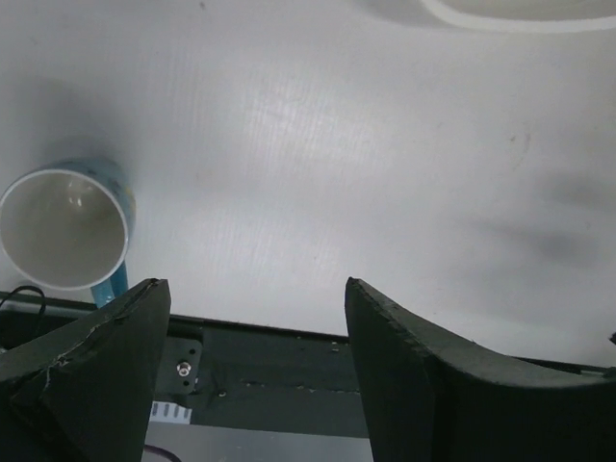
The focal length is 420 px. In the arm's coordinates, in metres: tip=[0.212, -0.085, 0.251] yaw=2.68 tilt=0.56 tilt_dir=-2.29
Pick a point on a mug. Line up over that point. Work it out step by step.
Mug: pixel (66, 207)
Spot straight below the gripper: (218, 169)
Offset right in the picture: about -0.132 m
Offset up in the picture: about -0.030 m
Picture right, in the arm's axes = (cos(yaw), sin(yaw)) = (cos(2.68), sin(2.68)) = (-0.895, 0.445)
Picture up, in the arm's axes = (-sin(yaw), cos(yaw)) = (-0.445, -0.895)
Move = offset right * picture right + offset up * picture up = -0.132 * (-0.895, 0.445) + (-0.030) * (-0.445, -0.895) = (0.131, -0.032) m
Goal = tip + move = (0.212, -0.085) + (0.131, -0.032) = (0.343, -0.117) m
Length of the move = sqrt(0.131^2 + (-0.032)^2) = 0.135 m
Lined up before the move (within 0.02 m)? 0.135 >= 0.02, so no
